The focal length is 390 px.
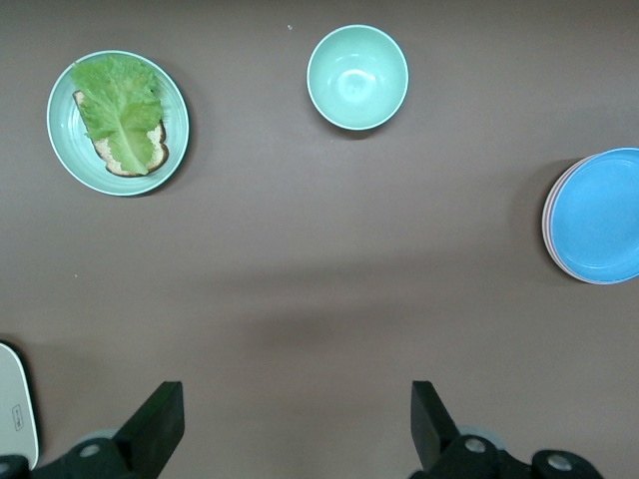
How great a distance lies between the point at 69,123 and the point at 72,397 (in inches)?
16.96

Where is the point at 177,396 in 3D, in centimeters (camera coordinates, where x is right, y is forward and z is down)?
(-5.5, 14.5, 5.8)

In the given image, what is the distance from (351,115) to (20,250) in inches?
21.41

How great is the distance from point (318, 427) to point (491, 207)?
0.447 meters

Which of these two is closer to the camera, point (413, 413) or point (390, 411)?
point (413, 413)

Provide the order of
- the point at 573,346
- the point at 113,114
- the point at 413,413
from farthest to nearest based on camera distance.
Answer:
the point at 573,346 → the point at 113,114 → the point at 413,413

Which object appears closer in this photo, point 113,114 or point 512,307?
point 113,114

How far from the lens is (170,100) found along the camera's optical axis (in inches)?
21.76

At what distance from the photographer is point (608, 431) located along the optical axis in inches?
25.09

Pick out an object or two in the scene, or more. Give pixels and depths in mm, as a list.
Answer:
- blue dish (599, 214): 582 mm

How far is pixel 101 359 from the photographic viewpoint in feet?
2.008

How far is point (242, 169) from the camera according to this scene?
0.576 metres

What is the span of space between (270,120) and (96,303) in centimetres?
39.2

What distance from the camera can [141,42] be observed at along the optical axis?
55.1 cm

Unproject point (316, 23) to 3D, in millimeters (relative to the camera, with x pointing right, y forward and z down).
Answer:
(-10, 551, -316)

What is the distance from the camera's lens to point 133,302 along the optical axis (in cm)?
60.0

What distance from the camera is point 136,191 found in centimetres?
56.3

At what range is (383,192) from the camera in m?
0.583
